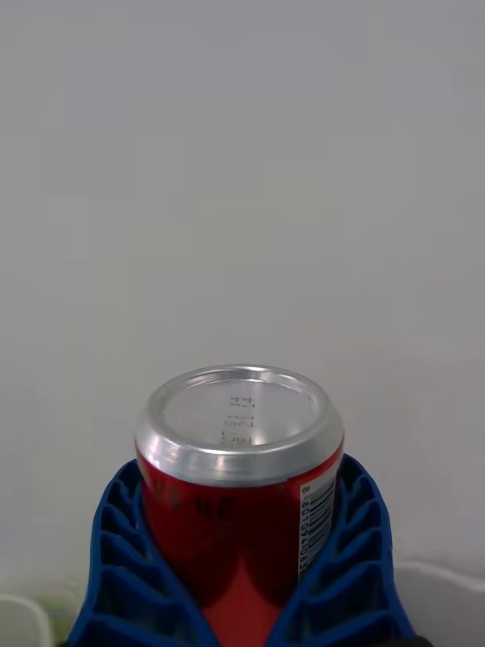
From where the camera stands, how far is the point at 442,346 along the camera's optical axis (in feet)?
0.861

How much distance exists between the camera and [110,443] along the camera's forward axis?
0.290 metres

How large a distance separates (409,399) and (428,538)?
99 mm

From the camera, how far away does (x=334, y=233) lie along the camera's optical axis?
0.262m

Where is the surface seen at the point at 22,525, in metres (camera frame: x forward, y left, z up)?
(0.301, 0.167, -0.154)

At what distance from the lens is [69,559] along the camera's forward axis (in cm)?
30.2

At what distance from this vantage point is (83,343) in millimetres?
283

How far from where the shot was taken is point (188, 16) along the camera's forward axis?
255 mm

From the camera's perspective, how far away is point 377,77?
0.249 meters

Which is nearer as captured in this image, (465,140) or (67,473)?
(465,140)

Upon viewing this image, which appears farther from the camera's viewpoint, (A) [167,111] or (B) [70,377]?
(B) [70,377]

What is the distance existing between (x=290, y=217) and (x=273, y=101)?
0.076 meters

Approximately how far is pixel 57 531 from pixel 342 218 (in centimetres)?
31.0

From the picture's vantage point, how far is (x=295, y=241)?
26.4 cm

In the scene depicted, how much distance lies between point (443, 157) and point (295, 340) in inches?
5.95

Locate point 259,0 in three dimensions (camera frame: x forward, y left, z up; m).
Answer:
(0.251, -0.012, 0.207)

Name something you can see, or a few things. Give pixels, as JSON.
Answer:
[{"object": "can", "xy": [239, 474]}]

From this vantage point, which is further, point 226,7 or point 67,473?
point 67,473
